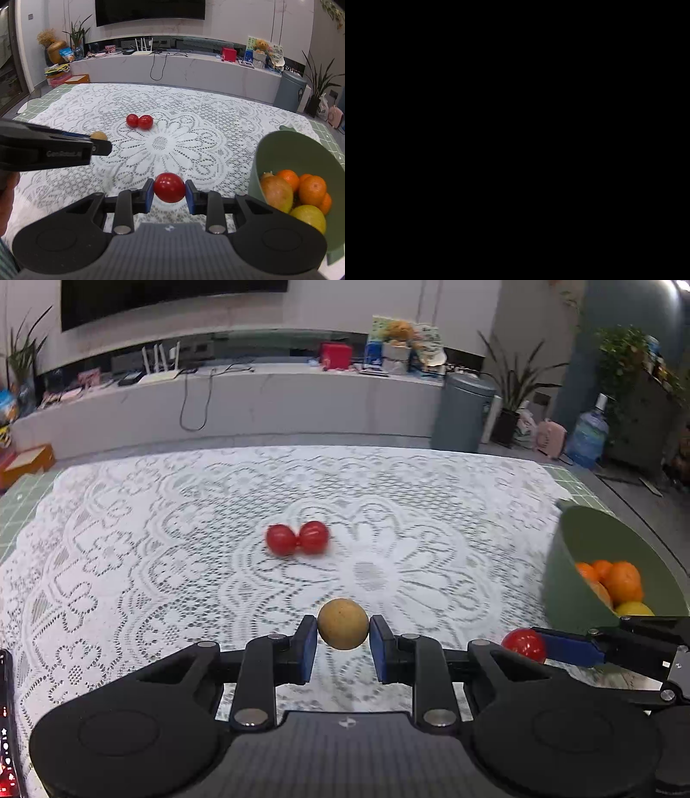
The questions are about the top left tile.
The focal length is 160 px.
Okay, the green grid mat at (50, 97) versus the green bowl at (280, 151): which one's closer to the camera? Should be the green bowl.
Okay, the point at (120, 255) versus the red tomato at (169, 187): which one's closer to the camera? Should be the point at (120, 255).
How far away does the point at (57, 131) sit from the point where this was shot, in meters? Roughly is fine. That's 0.16 meters.
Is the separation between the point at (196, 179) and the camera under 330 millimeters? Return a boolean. True
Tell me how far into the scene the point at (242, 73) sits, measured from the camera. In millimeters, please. Maybe 1289 millimeters.
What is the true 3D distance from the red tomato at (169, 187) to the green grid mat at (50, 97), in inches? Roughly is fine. Looks like 27 inches.
